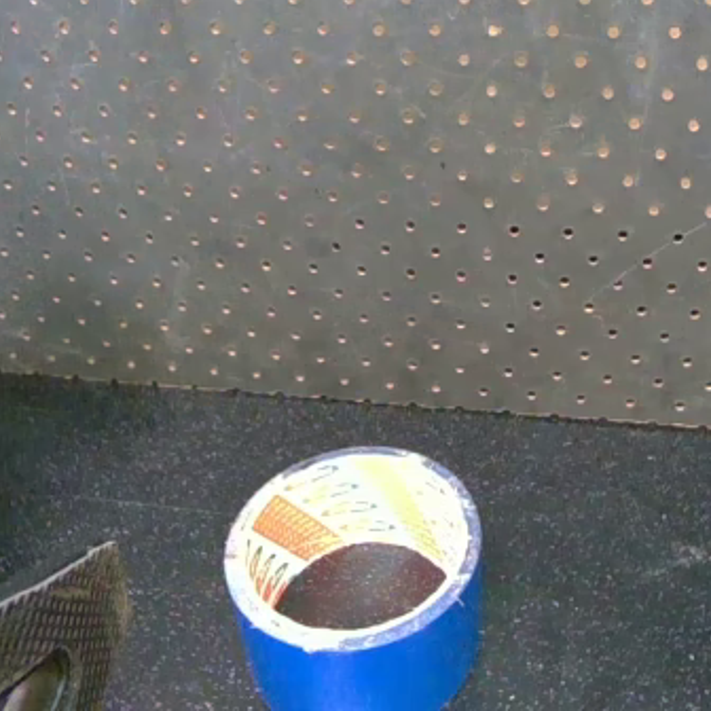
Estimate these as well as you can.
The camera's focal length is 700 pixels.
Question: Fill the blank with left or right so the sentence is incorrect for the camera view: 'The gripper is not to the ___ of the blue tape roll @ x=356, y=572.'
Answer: right

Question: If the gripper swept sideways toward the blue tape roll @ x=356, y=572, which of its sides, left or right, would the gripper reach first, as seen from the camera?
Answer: right

